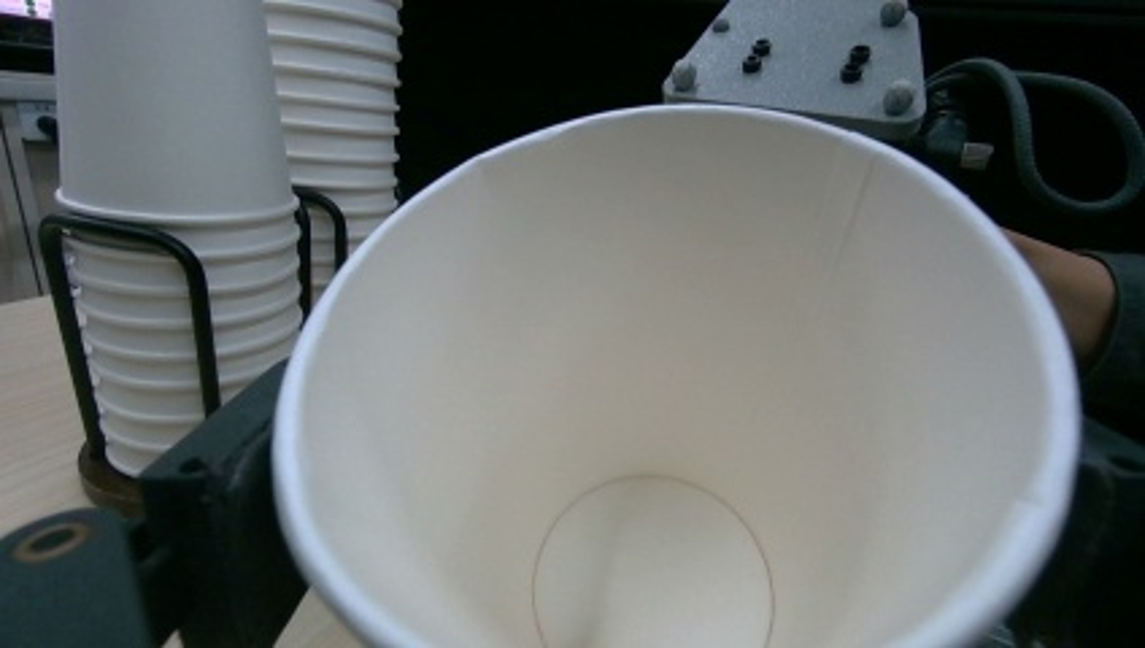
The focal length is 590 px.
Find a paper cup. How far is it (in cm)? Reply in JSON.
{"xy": [681, 368], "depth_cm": 13.1}
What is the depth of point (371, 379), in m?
0.085
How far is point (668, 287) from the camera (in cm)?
11.8
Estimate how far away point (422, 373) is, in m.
0.095
